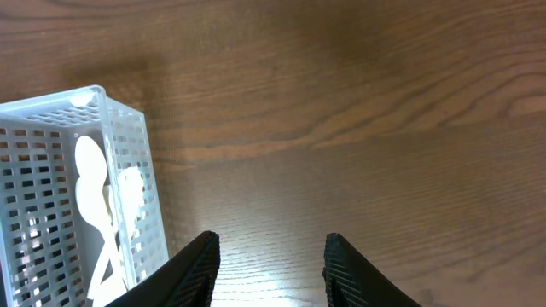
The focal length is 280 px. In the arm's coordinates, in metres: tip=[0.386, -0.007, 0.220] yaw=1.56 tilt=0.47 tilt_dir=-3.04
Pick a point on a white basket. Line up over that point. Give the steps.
White basket: pixel (52, 243)
Spot straight below the gripper: (282, 190)
Offset right in the image ≈ -0.253 m
Offset up in the image ≈ -0.059 m
Image right, in the arm's axes = (cos(yaw), sin(yaw)) = (cos(1.56), sin(1.56)) = (0.011, 1.000)
Image up, in the arm's axes = (-sin(yaw), cos(yaw)) = (-1.000, 0.011)
Move = offset right * image right + offset up * image up = -0.253 * (0.011, 1.000) + (-0.059) * (-1.000, 0.011) = (0.056, -0.254) m
New position = tip + move = (0.386, -0.007) + (0.056, -0.254) = (0.442, -0.261) m
Length of the move = sqrt(0.056^2 + (-0.254)^2) = 0.260 m
Lined up before moving (within 0.02 m)? 0.260 >= 0.02, so no
